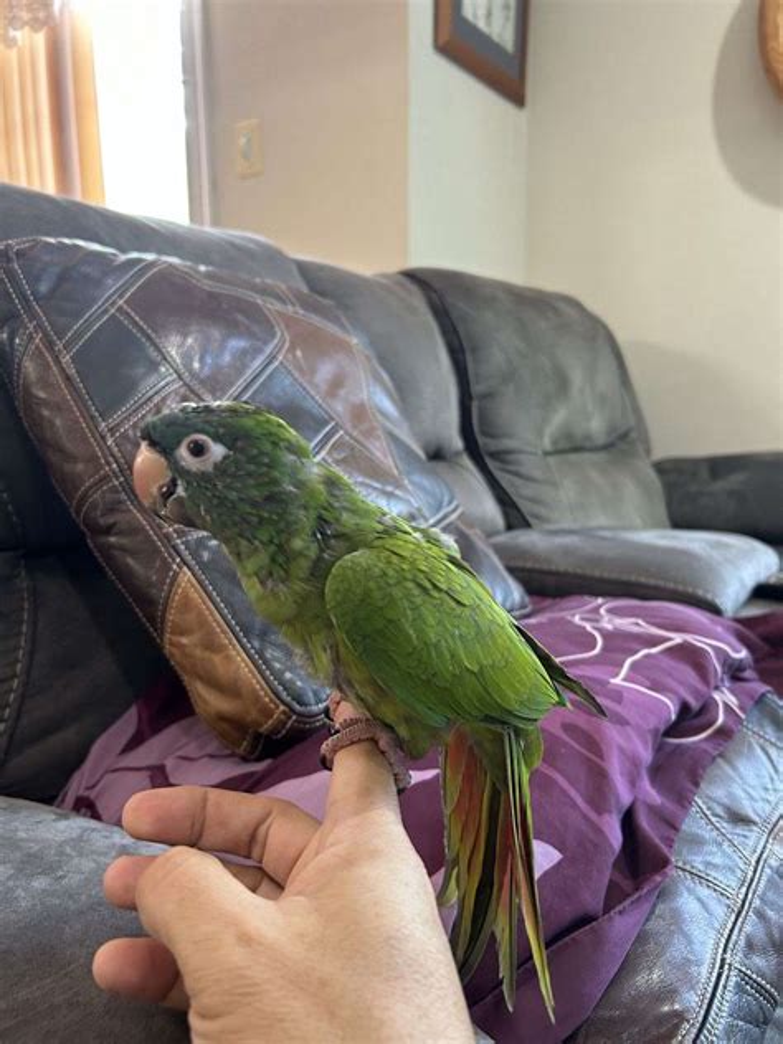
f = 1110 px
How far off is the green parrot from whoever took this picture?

~444 millimetres

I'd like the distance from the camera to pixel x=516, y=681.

~460 millimetres

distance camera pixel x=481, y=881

~464 millimetres

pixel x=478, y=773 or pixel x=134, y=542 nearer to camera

Pixel x=478, y=773

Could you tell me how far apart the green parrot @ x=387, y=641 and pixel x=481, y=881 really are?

~112 millimetres

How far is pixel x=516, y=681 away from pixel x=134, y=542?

~237 millimetres

